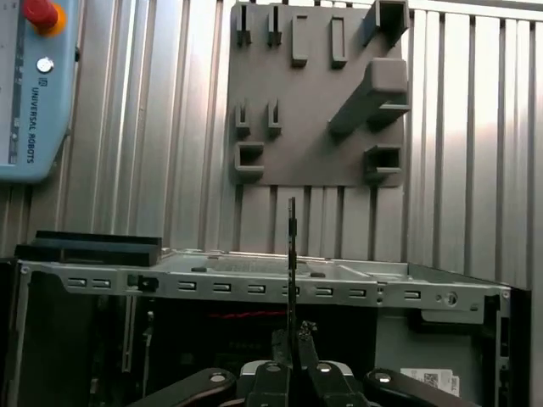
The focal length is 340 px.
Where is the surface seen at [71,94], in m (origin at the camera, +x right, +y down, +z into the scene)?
(-0.210, -0.120, 0.351)

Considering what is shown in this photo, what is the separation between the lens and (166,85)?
388 millimetres

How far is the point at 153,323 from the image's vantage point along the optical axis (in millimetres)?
300

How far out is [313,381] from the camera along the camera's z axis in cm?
10.9

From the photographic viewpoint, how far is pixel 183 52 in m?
0.392

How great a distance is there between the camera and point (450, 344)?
0.769 ft

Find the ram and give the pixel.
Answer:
(293, 246)

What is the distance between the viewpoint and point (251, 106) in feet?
1.270

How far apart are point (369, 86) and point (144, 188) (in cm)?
26.0

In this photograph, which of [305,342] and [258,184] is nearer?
[305,342]

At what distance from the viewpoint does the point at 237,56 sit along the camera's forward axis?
1.280 feet

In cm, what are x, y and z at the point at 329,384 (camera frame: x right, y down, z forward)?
(1.9, 5.6, 10.7)

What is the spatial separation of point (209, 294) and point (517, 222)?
389 millimetres

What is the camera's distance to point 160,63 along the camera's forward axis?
39.0cm

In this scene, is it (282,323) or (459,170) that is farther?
(459,170)

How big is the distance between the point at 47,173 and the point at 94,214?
2.46 inches

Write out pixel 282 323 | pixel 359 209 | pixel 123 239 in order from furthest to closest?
pixel 359 209 → pixel 282 323 → pixel 123 239

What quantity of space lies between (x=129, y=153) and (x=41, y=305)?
19.4 centimetres
